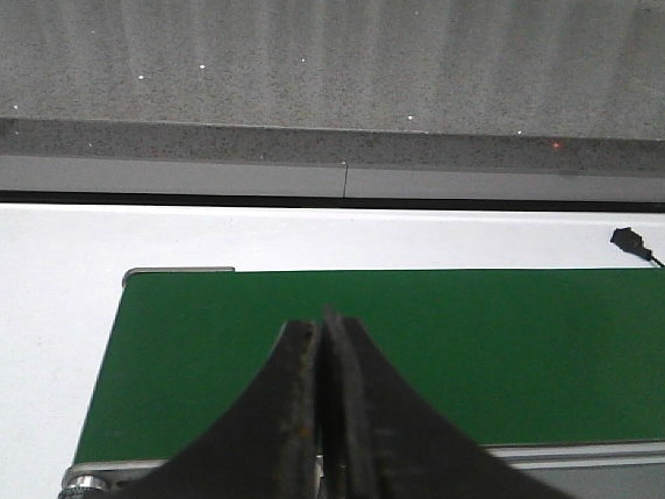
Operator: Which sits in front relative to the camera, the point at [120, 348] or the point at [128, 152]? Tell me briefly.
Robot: The nearer one is the point at [120, 348].
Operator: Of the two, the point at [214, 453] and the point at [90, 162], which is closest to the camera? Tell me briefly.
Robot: Closer: the point at [214, 453]
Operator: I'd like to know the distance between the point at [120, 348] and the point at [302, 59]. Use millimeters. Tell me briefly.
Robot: Straight line: 470 millimeters.
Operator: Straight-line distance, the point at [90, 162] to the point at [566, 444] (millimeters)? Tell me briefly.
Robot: Close to 486 millimeters.
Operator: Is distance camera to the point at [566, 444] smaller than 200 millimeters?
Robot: no
